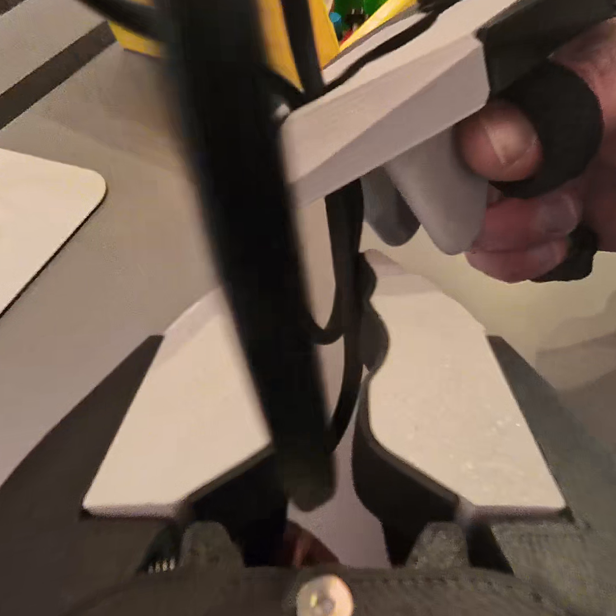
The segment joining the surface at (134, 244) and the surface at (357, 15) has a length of 28.7cm.
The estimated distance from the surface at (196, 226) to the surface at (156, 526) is 28.8cm.
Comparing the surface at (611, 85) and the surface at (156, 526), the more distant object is the surface at (611, 85).
